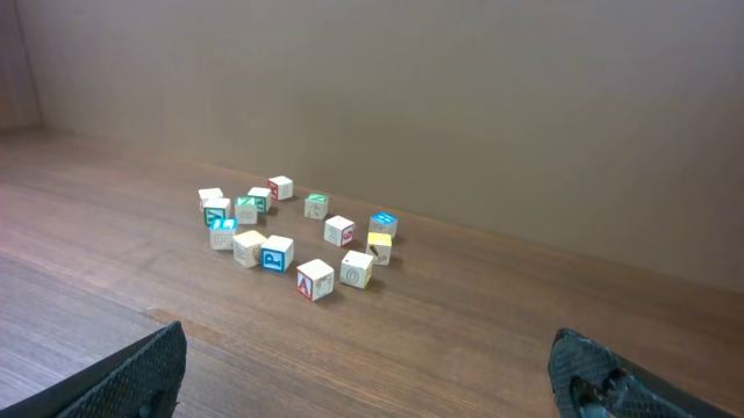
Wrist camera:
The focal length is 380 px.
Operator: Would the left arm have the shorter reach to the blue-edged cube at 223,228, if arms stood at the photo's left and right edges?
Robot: Yes.
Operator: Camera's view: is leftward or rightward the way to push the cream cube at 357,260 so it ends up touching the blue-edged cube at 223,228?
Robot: Leftward.
